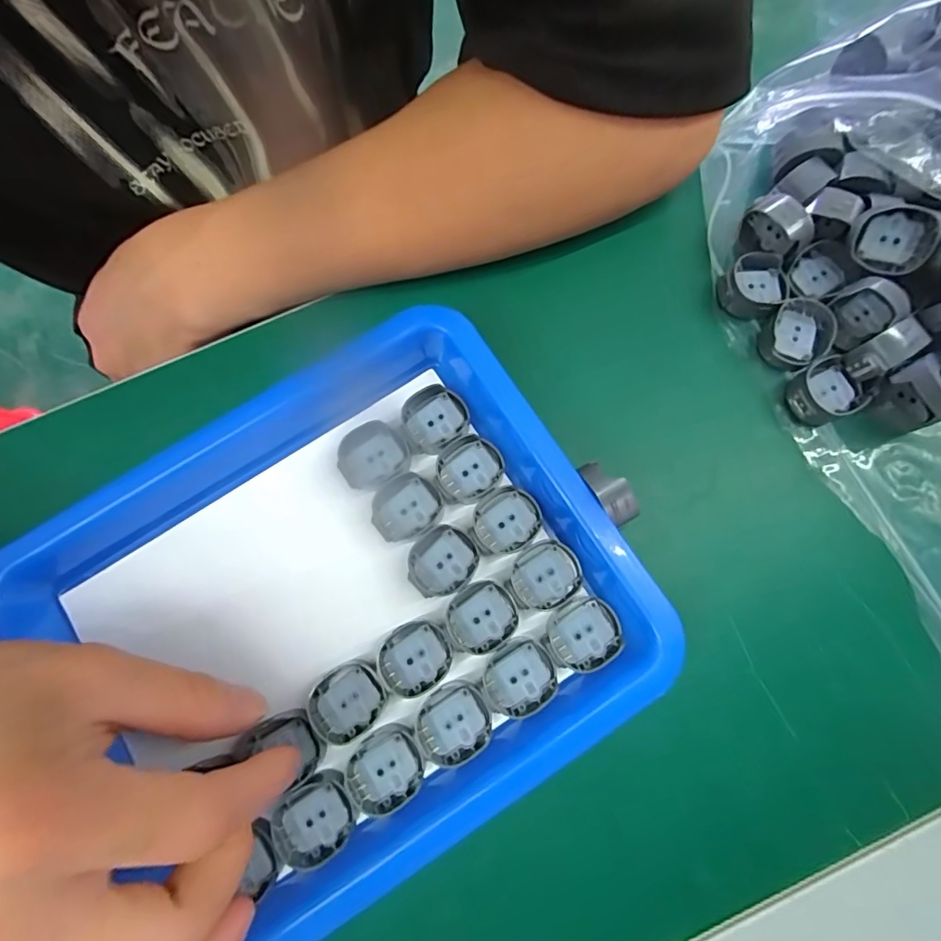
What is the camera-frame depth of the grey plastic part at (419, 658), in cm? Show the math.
Edge pixels: (381, 676), (448, 643)
Real size across the view: about 2.9 cm
Apparent size = sqrt((448 - 381)^2 + (676 - 643)^2) = 75 px
Focal length: about 520 px
Distance from the camera = focal length * real size / apparent size = 520 * 2.9 / 75 = 20.1 cm
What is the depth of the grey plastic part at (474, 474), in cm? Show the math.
Edge pixels: (436, 469), (504, 469)
Real size across the view: about 2.8 cm
Apparent size = 504 - 436 = 68 px
Distance from the camera = focal length * real size / apparent size = 520 * 2.8 / 68 = 21.4 cm
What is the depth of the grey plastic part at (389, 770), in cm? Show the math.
Edge pixels: (385, 726), (385, 815)
Real size across the view: about 3.3 cm
Apparent size = 815 - 726 = 89 px
Distance from the camera = focal length * real size / apparent size = 520 * 3.3 / 89 = 19.3 cm
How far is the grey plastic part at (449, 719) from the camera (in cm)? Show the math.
Edge pixels: (419, 742), (488, 708)
Real size across the view: about 2.8 cm
Apparent size = sqrt((488 - 419)^2 + (742 - 708)^2) = 77 px
Distance from the camera = focal length * real size / apparent size = 520 * 2.8 / 77 = 18.9 cm
